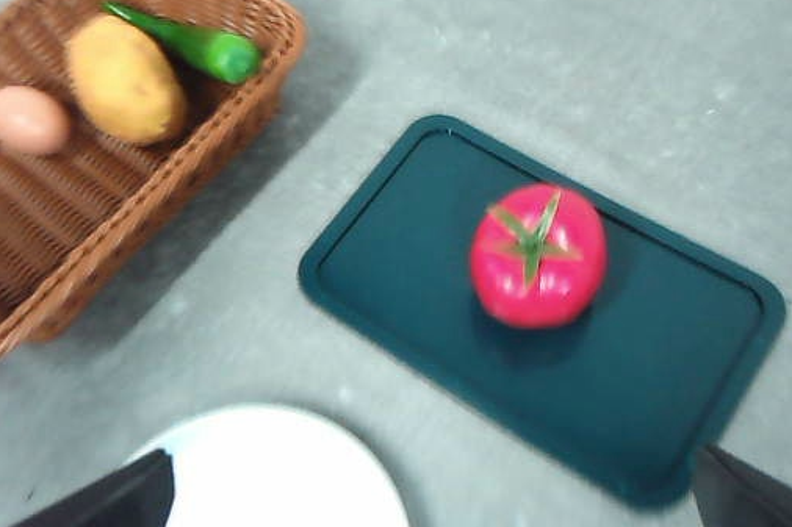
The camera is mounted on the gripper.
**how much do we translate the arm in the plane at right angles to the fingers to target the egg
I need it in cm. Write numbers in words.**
Twenty-five centimetres left / two centimetres up.

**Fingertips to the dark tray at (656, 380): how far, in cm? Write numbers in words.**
Thirty-one centimetres.

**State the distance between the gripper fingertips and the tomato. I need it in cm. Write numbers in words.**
Twenty-six centimetres.

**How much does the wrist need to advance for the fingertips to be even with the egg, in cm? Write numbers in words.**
Thirty-five centimetres.

